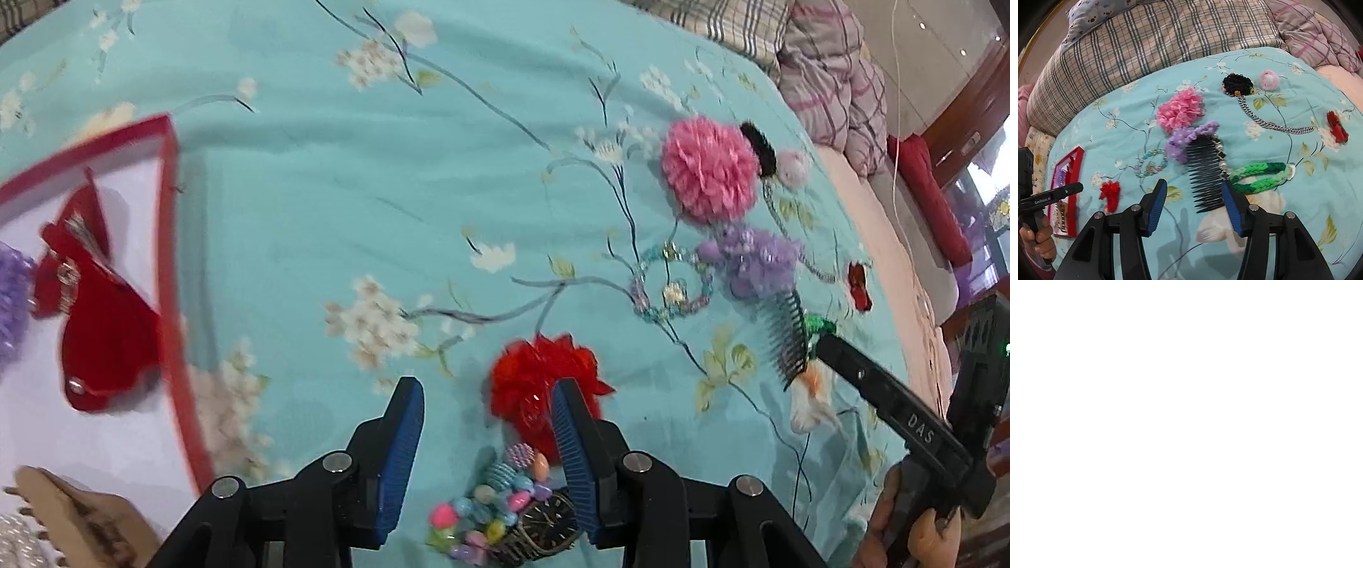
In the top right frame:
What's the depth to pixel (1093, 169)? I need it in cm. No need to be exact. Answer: ~28cm
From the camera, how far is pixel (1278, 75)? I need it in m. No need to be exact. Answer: ~0.24m
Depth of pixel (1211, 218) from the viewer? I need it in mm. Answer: ~137mm
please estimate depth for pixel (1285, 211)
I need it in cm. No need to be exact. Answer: ~11cm
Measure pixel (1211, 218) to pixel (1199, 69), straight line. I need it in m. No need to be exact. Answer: ~0.36m
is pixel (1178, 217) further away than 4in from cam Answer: yes
